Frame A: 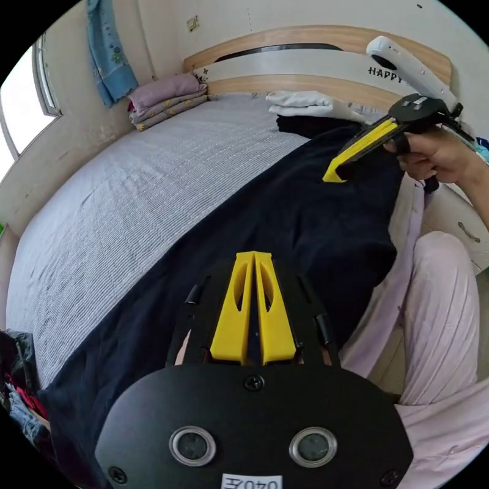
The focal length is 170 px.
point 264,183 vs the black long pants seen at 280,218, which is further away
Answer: point 264,183
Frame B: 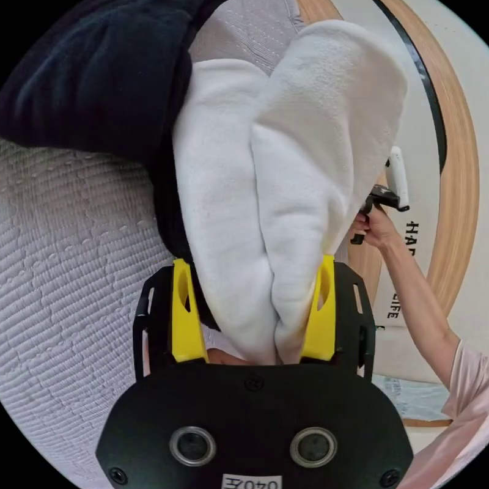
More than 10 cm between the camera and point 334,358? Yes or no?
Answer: No.
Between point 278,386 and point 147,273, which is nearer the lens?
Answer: point 278,386
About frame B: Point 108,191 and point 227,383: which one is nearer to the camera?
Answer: point 227,383
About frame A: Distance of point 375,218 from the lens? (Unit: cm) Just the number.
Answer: 25.0
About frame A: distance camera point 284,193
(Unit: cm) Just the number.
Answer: 31.6
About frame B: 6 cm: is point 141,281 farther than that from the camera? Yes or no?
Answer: Yes.
